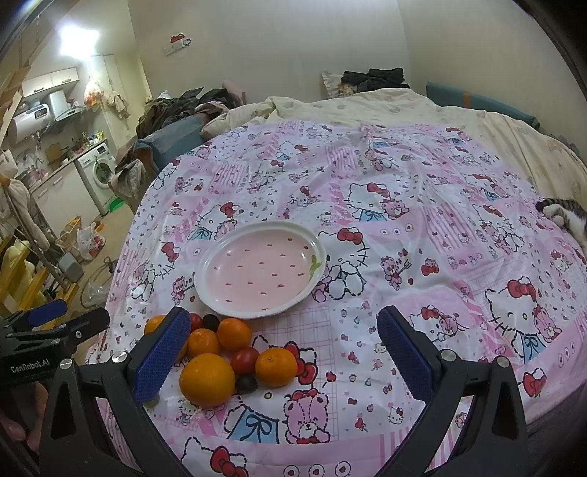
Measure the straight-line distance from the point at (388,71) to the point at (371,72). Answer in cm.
about 13.1 centimetres

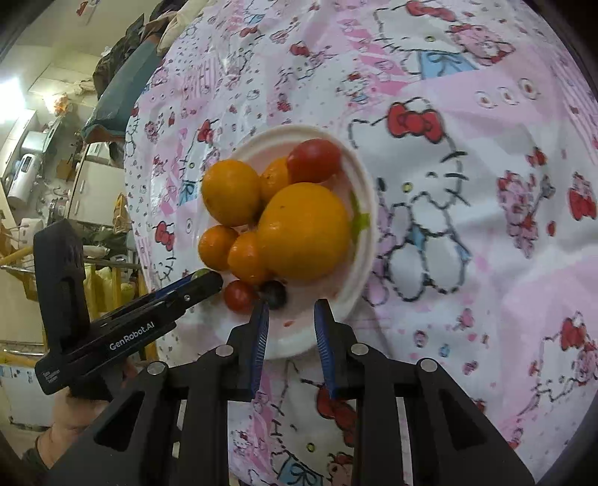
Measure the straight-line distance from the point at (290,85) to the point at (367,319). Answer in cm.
about 22.8 centimetres

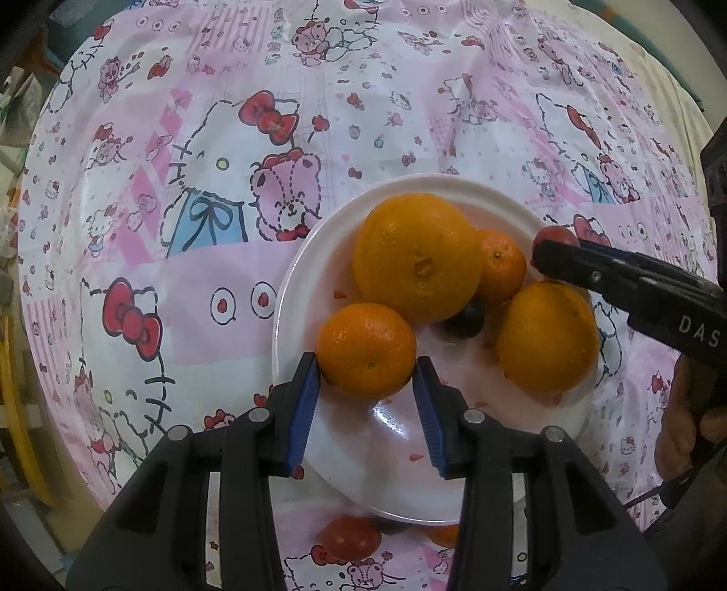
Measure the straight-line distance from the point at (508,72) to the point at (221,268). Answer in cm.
about 34.3 centimetres

